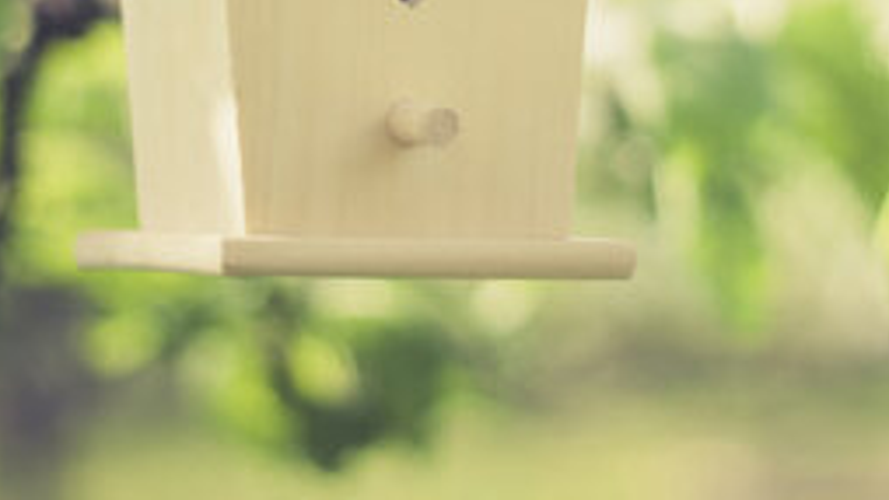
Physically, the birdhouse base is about 0.128 meters in length.
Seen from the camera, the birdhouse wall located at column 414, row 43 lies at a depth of 0.701 meters.
